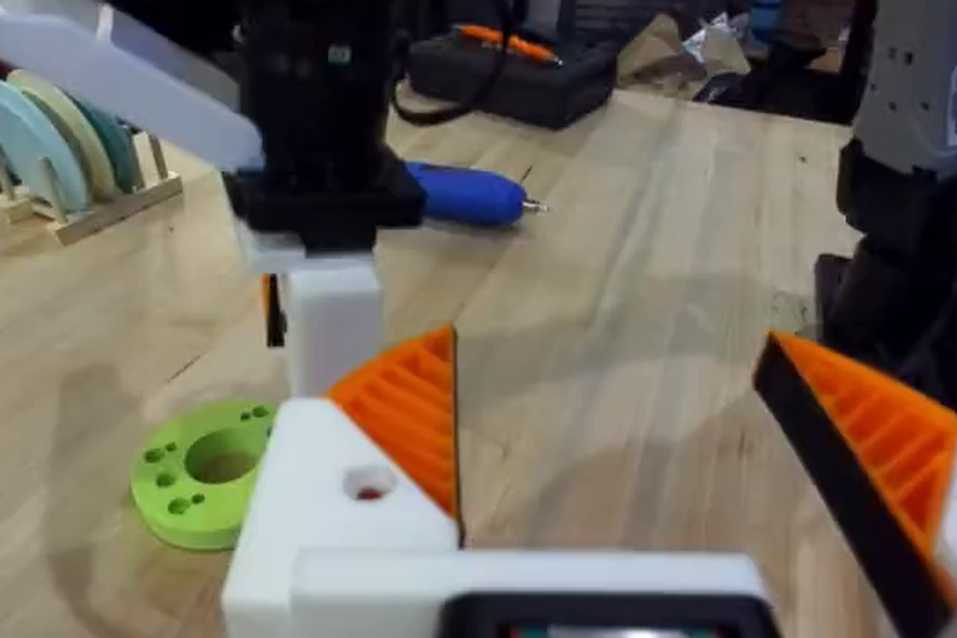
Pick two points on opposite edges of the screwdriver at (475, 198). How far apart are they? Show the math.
Real span ≈ 4.5 cm
Endpoints: (472, 224), (479, 172)
Apparent span = √((479 - 472)² + (224 - 172)²) = 52 px
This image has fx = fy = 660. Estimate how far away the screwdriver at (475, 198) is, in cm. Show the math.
Depth = focal length × real span / apparent span = 660 × 4.5 / 52 = 57.1 cm
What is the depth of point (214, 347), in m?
0.45
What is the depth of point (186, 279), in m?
0.51
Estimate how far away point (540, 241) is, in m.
0.58
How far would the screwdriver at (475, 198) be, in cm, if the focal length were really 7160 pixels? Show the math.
Depth = focal length × real span / apparent span = 7160 × 4.5 / 52 = 619.6 cm
